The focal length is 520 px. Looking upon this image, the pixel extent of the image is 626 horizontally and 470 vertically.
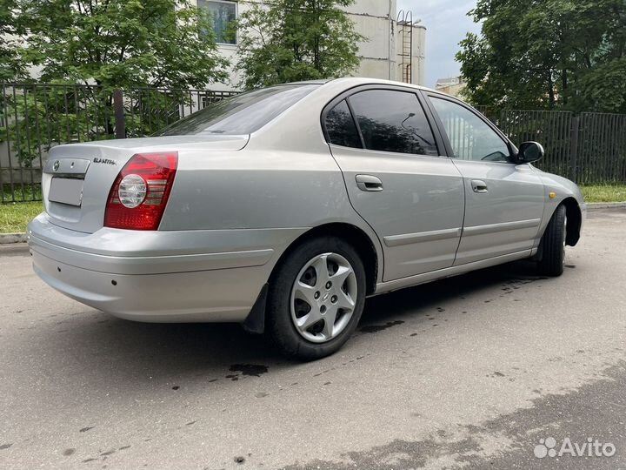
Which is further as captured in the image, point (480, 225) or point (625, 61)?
point (625, 61)

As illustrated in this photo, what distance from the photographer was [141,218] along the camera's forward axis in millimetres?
2330

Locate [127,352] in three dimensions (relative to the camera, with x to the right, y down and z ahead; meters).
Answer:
(-1.10, 0.70, 3.05)

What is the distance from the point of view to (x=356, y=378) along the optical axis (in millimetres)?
2717

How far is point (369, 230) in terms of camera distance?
9.95ft

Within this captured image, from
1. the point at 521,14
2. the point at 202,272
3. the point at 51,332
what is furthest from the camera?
the point at 521,14

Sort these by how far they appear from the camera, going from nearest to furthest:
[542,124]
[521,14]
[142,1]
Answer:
[142,1] < [542,124] < [521,14]

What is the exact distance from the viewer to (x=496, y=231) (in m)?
4.00

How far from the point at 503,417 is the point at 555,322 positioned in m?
1.55

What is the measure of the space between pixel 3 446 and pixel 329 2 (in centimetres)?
1262

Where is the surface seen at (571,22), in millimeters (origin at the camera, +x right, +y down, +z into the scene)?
(7962, -6543, 15922)

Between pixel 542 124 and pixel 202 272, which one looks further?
pixel 542 124

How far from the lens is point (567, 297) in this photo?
4.24 metres

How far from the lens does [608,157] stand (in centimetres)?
1491

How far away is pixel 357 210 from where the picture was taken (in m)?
2.96

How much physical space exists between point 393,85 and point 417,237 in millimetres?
1065

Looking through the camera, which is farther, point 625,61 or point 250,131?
point 625,61

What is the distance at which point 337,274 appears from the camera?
2.94 m

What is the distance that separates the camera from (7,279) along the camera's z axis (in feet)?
16.0

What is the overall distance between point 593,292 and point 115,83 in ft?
31.7

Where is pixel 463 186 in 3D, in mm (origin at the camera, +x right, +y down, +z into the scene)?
(1068, -342, 3662)

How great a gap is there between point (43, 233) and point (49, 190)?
303mm

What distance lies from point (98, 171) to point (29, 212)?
20.8 feet
